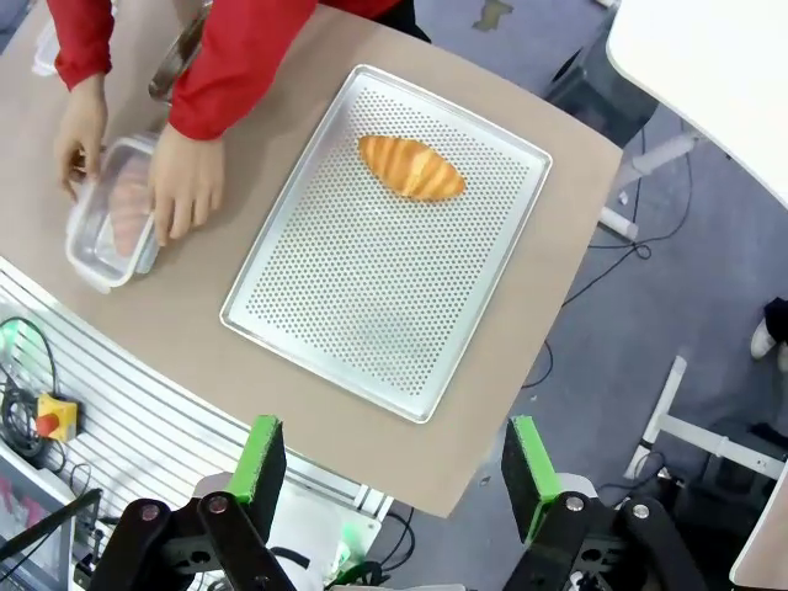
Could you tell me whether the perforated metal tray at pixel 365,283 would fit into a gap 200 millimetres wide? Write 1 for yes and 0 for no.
0
